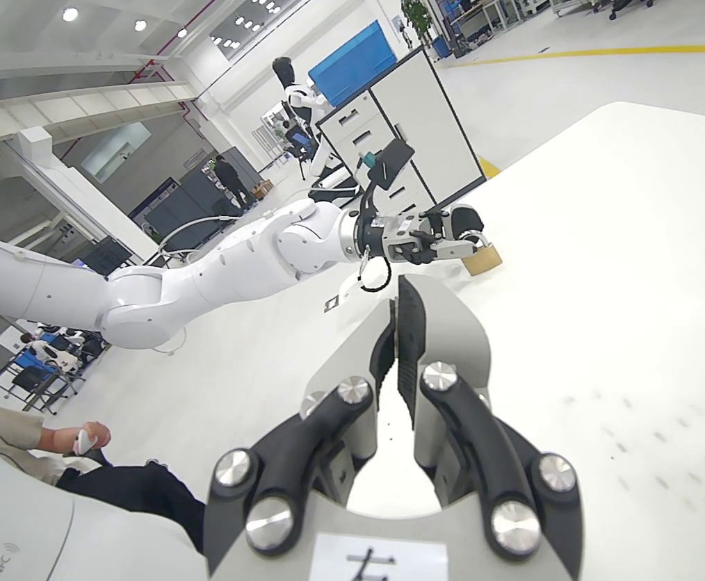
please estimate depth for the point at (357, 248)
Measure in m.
0.453 meters or so.
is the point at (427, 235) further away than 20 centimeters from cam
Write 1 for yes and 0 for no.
1
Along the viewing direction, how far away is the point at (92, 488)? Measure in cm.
About 87.2 centimeters from the camera.
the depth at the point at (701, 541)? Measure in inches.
Around 5.7 inches.
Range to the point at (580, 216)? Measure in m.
0.357 meters, roughly.
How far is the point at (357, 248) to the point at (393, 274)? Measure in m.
roughly 0.112 meters
